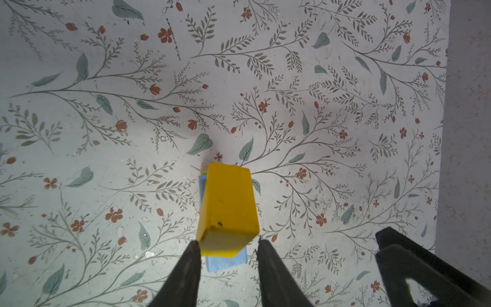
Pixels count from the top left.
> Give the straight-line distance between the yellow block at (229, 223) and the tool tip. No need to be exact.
2 centimeters
